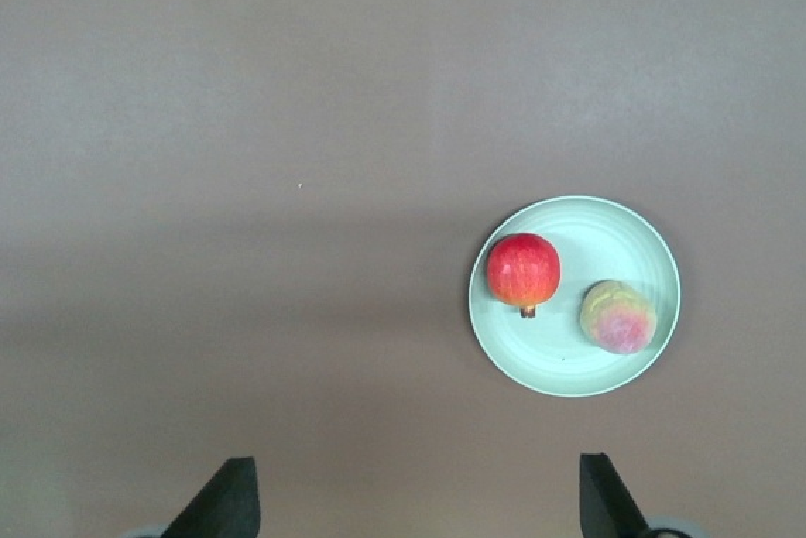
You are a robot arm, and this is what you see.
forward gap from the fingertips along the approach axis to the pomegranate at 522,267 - 38.9 cm.
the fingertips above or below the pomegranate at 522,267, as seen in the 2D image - Below.
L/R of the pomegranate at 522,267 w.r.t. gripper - Right.
